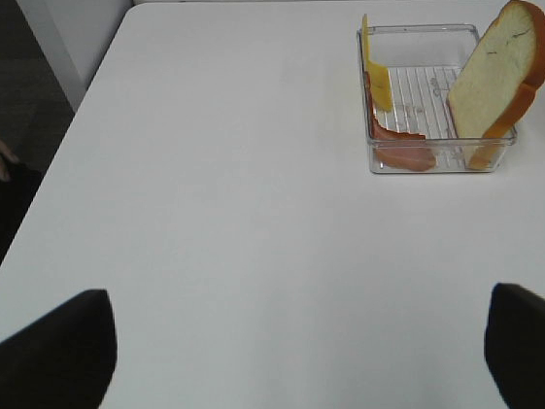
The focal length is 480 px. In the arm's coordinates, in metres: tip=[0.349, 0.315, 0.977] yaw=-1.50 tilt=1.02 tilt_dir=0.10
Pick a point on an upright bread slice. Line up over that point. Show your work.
Upright bread slice: at (496, 76)
Going straight down, the gripper lands: below the picture
Offset right in the picture: about 0.175 m
Offset up in the picture: about 0.303 m
Picture right, in the arm's axes = (cos(yaw), sin(yaw)) = (cos(-1.50), sin(-1.50)) = (0.071, -0.997)
Picture up, in the arm's axes = (-sin(yaw), cos(yaw)) = (0.997, 0.071)
Move = offset right * picture right + offset up * picture up = 0.175 * (0.071, -0.997) + 0.303 * (0.997, 0.071) = (0.315, -0.153) m
New position = tip + move = (0.349, 0.315) + (0.315, -0.153) = (0.664, 0.162) m
Length of the move = sqrt(0.315^2 + (-0.153)^2) = 0.350 m
Lined up before moving (within 0.02 m)? 0.350 >= 0.02, so no
